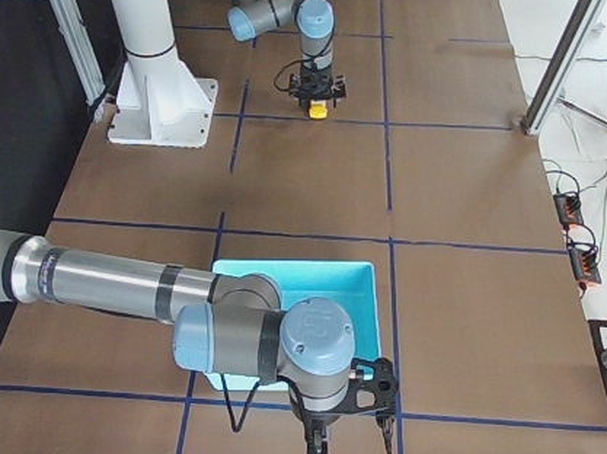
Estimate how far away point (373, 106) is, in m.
1.50
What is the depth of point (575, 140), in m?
1.58
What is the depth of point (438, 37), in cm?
169.4
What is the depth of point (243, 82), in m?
1.57
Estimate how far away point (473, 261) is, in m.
1.21
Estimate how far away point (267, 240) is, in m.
1.24
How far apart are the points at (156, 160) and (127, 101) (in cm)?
21.7
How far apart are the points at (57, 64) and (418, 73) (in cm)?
101.2
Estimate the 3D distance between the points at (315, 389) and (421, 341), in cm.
55.8
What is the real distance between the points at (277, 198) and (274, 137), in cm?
21.3
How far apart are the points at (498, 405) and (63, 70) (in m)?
1.34
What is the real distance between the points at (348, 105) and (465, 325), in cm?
71.3
